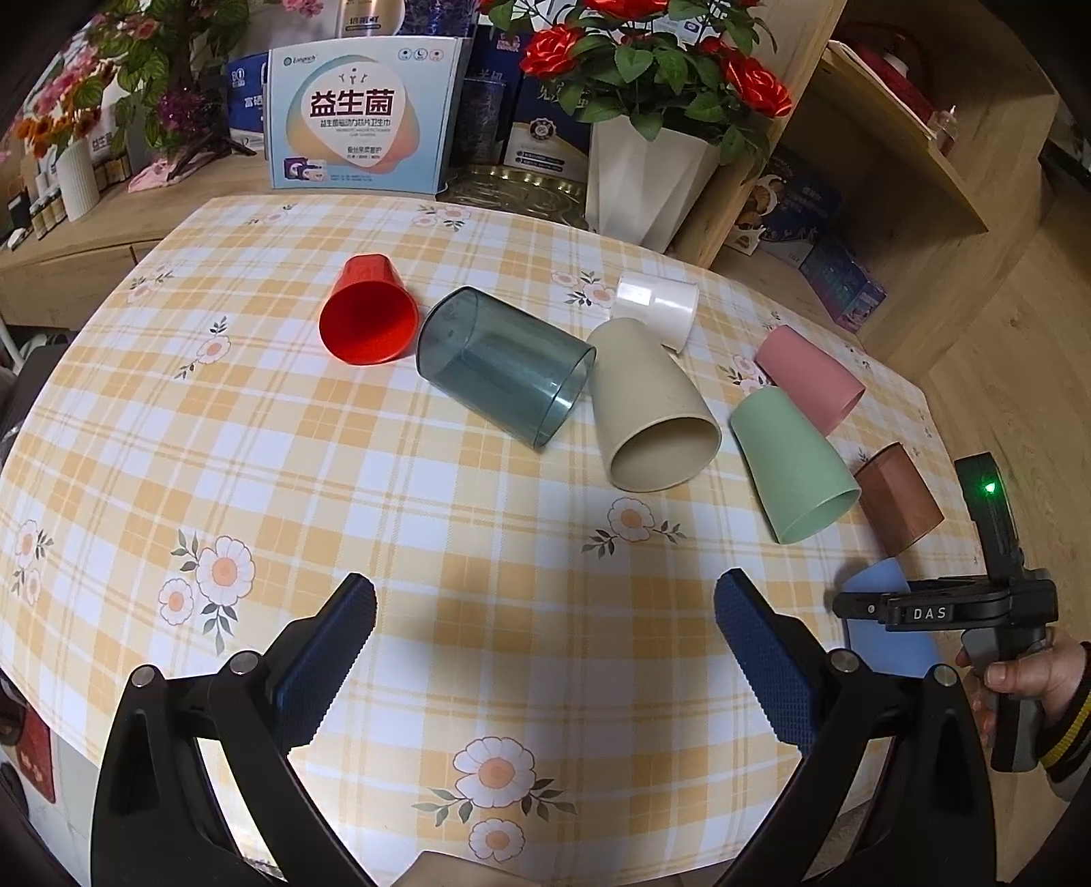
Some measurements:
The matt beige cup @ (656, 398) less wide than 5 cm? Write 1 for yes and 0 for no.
0

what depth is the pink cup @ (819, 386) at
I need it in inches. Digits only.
12.6

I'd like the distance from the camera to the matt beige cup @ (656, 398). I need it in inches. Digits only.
8.7

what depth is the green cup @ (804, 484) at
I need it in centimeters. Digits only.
23.2

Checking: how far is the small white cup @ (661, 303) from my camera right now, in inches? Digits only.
12.3

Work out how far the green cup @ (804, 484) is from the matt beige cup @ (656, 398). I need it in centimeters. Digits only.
11.8

